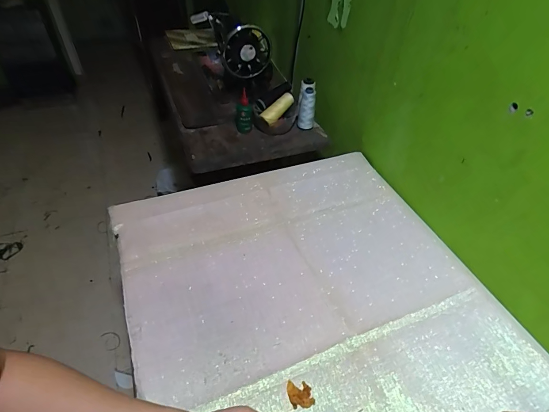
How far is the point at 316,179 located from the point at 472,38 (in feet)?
1.288

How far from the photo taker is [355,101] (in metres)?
0.852

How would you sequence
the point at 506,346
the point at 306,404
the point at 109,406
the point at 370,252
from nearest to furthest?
1. the point at 109,406
2. the point at 306,404
3. the point at 506,346
4. the point at 370,252

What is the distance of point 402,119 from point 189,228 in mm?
500

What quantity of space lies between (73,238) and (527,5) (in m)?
1.696

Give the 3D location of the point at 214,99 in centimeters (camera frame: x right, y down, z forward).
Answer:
(-18.1, -32.2, 101.9)

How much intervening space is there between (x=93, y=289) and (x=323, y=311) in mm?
1117

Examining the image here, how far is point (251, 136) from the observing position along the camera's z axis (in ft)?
2.993

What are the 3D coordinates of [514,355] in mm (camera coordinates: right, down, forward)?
(371, 230, 519)

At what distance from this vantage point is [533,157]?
1.571 ft

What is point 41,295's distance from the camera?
4.280ft

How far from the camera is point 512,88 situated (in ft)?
1.586

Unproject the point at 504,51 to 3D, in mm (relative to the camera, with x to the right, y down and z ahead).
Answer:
(332, -223, 486)

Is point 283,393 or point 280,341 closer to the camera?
point 283,393

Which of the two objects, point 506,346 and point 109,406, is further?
point 506,346

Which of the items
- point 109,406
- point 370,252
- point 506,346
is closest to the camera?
point 109,406

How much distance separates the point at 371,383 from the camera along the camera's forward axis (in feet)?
1.612

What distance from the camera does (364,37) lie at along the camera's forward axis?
0.782 m

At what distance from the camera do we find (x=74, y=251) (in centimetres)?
145.5

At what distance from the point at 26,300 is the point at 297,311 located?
1.238 meters

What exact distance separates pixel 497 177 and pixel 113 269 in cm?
135.4

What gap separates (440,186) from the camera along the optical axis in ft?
2.170

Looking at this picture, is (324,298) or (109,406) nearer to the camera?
(109,406)
